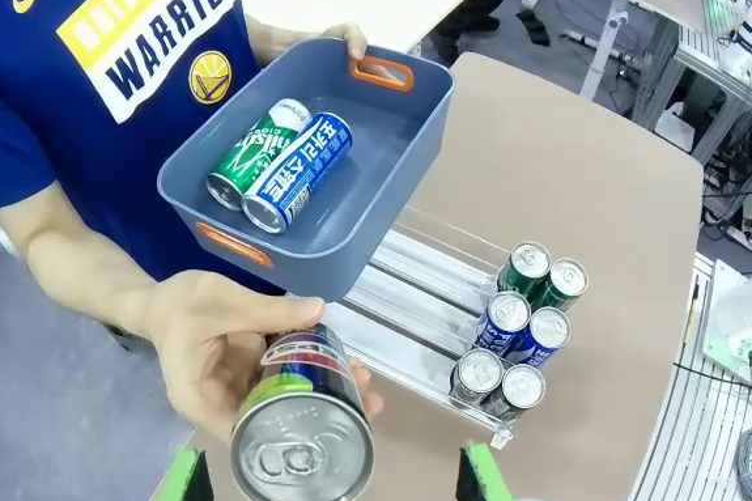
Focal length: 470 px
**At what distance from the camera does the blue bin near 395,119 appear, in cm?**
Somewhere near 52.1 centimeters.

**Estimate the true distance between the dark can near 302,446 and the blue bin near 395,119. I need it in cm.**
Best guess: 44.9 centimeters.

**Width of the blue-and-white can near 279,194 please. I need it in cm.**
It's about 4.9 centimeters across.

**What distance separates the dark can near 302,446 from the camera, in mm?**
177 millimeters or so.

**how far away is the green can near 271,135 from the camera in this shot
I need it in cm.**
45.7 centimeters.

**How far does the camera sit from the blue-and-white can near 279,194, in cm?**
About 42.2 centimeters.

